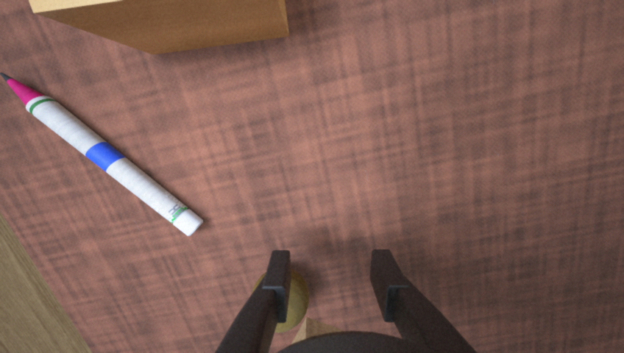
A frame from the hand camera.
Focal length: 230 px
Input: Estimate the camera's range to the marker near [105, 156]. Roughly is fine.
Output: About 14 cm.
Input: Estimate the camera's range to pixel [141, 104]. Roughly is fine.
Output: About 14 cm.
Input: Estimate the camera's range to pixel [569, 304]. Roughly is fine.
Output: About 18 cm.
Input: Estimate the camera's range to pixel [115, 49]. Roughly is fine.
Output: About 14 cm.
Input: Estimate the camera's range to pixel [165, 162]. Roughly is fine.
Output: About 15 cm.
